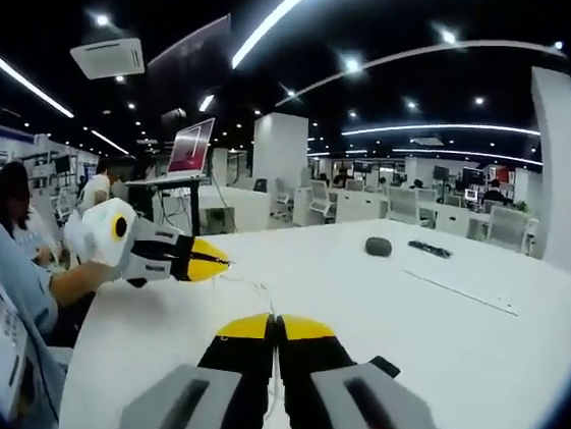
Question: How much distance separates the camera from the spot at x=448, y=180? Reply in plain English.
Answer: The spot at x=448, y=180 lies at roughly 3.73 m from the camera.

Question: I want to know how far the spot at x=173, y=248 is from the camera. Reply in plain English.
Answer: Looking through the camera, the spot at x=173, y=248 is about 0.24 m away.

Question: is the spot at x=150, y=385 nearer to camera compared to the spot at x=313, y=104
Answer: Yes

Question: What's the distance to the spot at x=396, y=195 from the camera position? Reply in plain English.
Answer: In camera coordinates, the spot at x=396, y=195 has a depth of 2.20 m.

